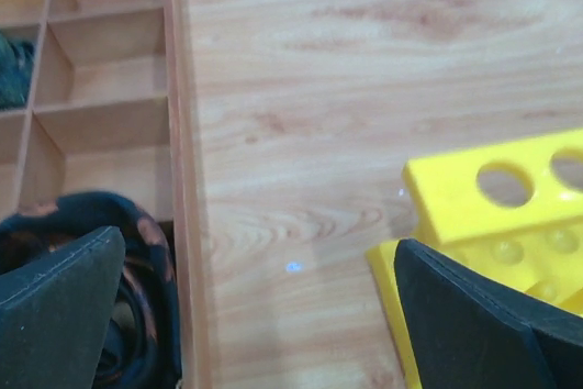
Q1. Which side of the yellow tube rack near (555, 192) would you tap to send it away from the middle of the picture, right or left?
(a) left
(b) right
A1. a

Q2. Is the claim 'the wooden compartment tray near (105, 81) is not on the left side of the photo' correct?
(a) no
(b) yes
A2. a

